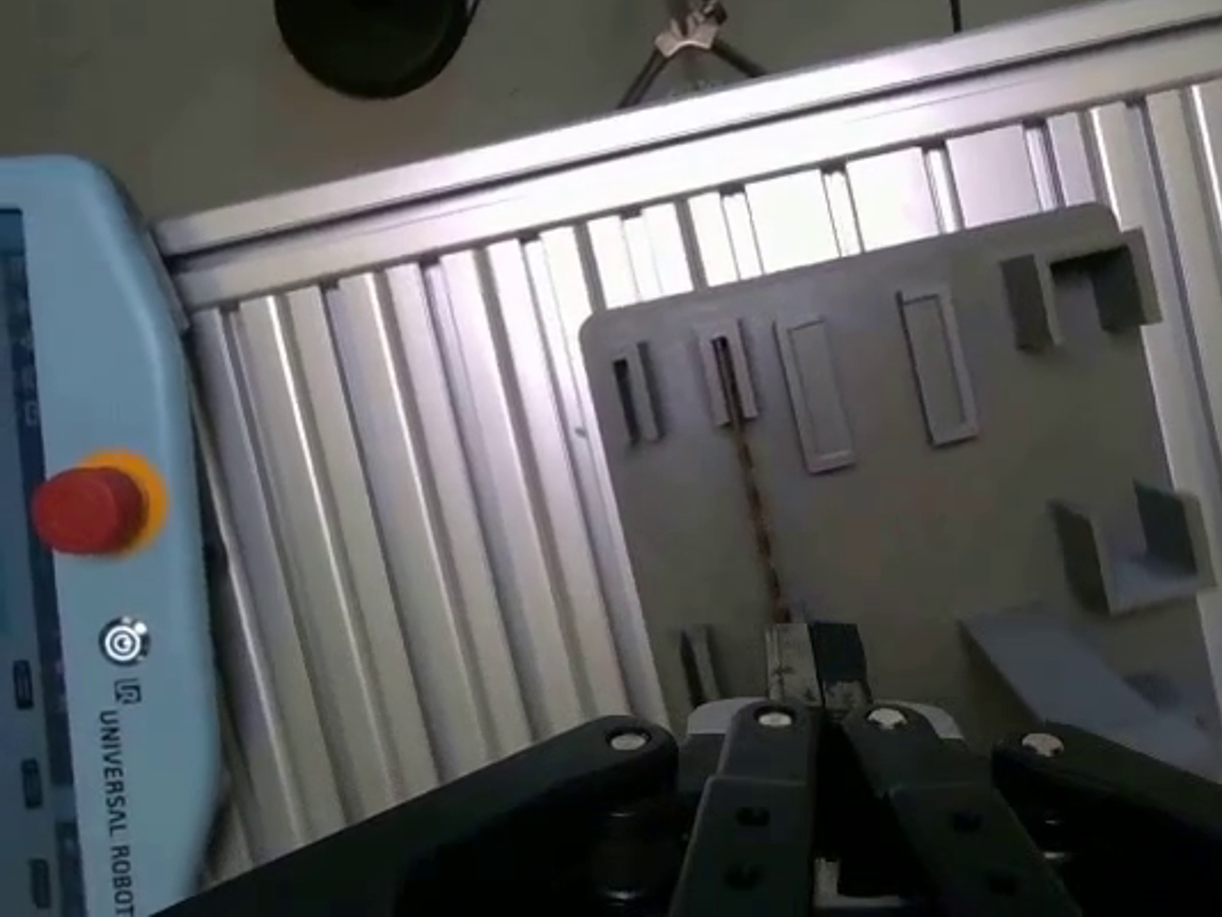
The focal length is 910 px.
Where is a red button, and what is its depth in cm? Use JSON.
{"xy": [88, 510], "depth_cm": 29.6}
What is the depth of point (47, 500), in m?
0.295
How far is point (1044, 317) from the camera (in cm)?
30.6
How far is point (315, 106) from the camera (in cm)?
113.9
